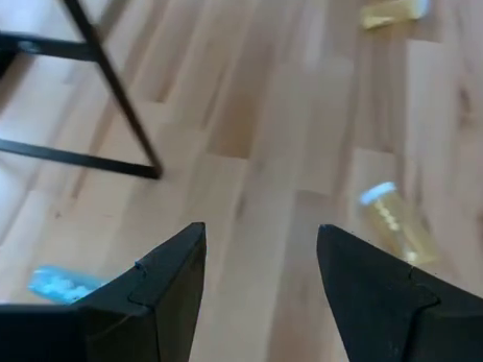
Question: Give the yellow bottle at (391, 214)'s coordinates in the camera frame, in centimetres, with axes x forward, y left, z up.
Answer: (26.1, -12.0, -2.6)

